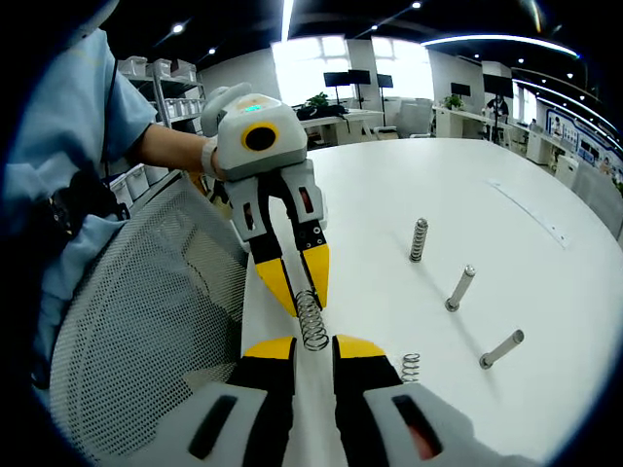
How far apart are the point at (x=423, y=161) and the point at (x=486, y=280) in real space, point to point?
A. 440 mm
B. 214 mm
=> A
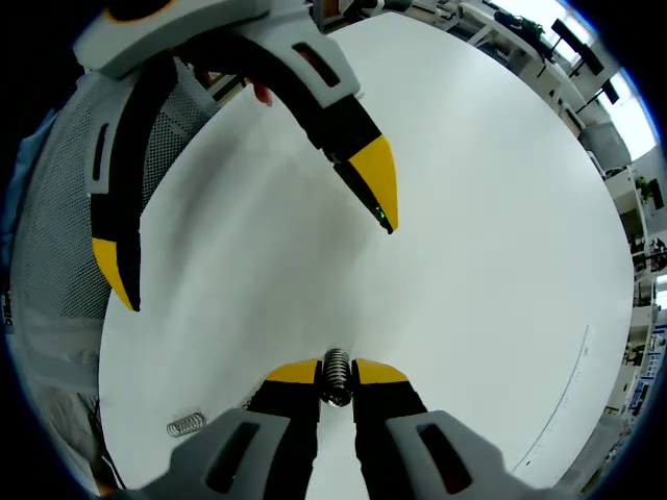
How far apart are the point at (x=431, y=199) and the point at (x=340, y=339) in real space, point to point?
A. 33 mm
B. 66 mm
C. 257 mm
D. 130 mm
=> D
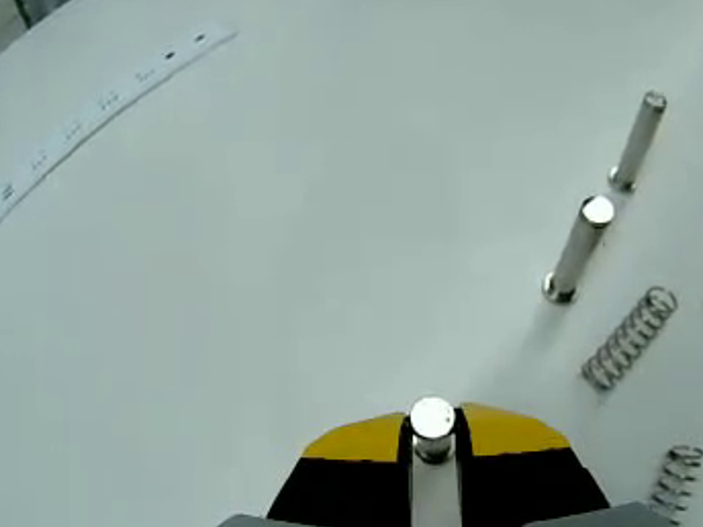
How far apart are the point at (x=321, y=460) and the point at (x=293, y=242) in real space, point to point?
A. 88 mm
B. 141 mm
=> B
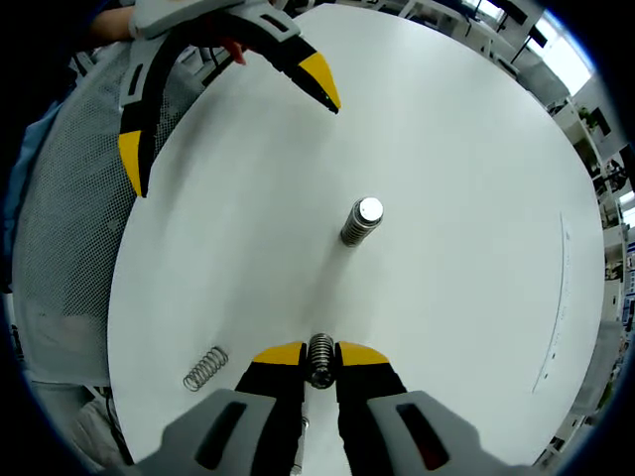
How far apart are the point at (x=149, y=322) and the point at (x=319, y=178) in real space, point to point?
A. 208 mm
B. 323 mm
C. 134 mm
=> A
